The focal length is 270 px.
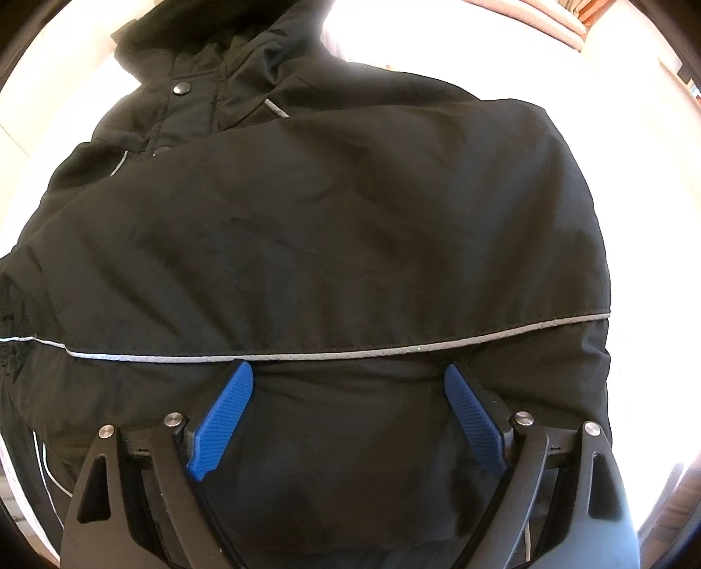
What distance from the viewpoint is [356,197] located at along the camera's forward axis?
0.118 metres

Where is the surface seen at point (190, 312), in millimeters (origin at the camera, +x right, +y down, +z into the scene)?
(-75, 6, 113)

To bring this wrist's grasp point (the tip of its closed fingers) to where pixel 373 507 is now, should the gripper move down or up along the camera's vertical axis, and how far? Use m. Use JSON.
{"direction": "down", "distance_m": 0.055}

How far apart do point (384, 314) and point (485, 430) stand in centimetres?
6.0

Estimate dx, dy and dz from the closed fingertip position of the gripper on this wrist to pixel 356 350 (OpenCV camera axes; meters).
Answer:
(0.002, -0.016, -0.022)

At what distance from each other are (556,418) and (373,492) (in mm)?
91

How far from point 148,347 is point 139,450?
0.070 metres

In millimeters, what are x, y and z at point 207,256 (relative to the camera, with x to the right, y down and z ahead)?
(-67, -20, 114)

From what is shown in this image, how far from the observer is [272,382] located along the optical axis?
11.0 centimetres

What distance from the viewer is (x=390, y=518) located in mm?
90

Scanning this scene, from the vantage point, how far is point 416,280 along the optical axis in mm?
110

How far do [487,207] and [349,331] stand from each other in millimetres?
85

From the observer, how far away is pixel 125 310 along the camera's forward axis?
111mm

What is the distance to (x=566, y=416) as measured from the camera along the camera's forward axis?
0.088 meters

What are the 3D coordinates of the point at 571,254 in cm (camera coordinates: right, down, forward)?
(11.7, -2.3, 10.4)

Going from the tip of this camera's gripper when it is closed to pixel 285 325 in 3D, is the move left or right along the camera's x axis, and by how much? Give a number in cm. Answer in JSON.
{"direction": "left", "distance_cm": 2.7}

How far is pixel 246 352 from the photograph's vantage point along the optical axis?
11.0cm

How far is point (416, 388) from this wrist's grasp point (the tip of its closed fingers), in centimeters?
3.6

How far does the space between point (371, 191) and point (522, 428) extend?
112mm

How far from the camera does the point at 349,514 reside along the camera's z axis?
0.301ft

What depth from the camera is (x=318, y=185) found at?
11.8 cm

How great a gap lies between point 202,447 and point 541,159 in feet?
0.678
